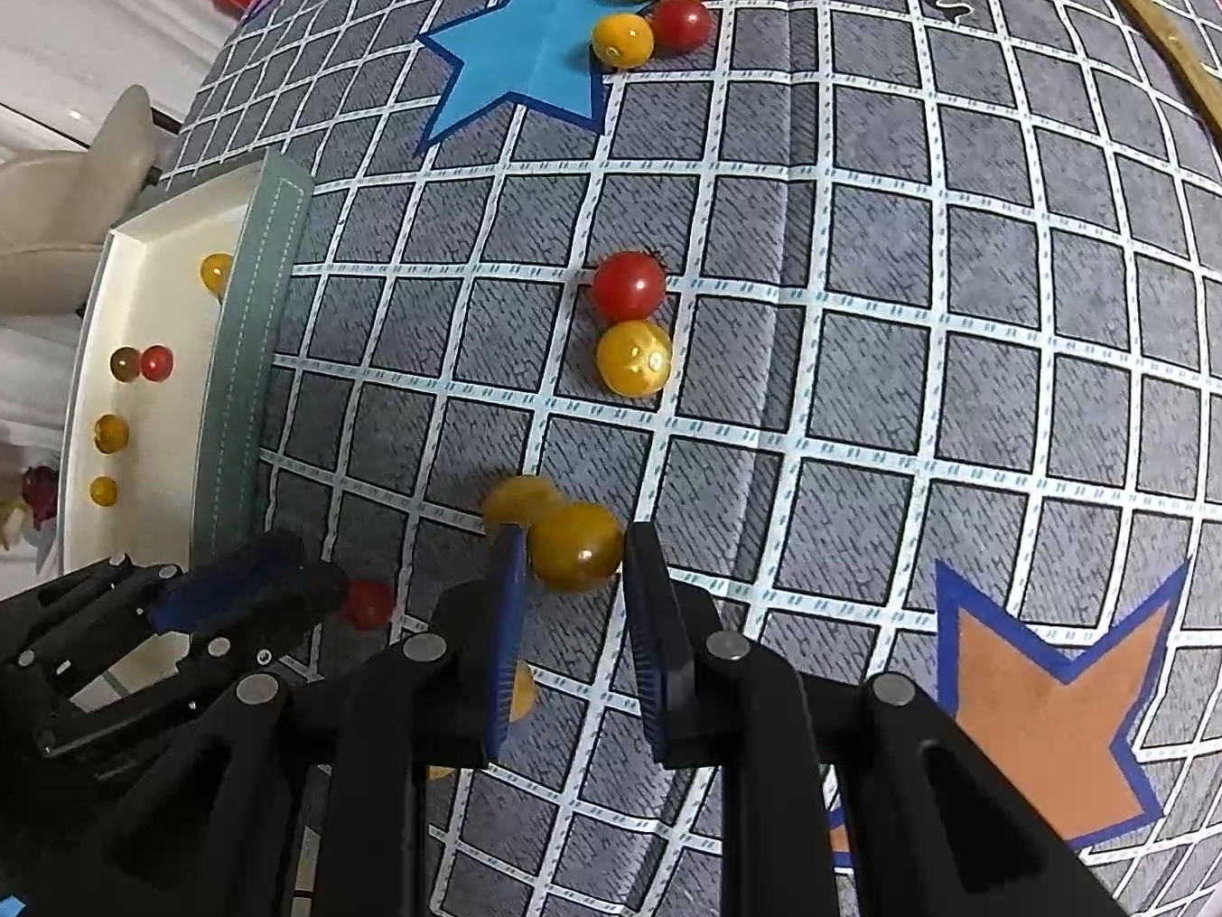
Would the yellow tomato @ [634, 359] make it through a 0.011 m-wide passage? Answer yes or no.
No

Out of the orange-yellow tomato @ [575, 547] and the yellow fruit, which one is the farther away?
The yellow fruit

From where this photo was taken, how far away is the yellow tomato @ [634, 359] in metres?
~0.150 m

